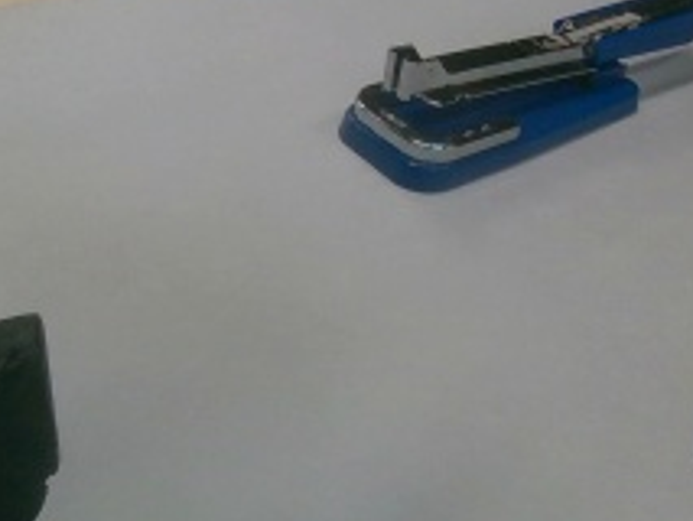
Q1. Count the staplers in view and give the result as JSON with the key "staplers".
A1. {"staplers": 1}

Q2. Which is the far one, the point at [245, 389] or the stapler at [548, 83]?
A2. stapler at [548, 83]

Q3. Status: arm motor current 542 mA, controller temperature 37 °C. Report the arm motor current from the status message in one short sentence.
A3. The arm motor current is 542 mA.

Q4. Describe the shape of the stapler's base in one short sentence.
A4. The base is long and narrow with a rounded end.

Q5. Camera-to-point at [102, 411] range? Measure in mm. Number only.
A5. 175

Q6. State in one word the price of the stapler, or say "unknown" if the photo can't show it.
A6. Unknown

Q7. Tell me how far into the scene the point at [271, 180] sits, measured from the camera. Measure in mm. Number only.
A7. 259

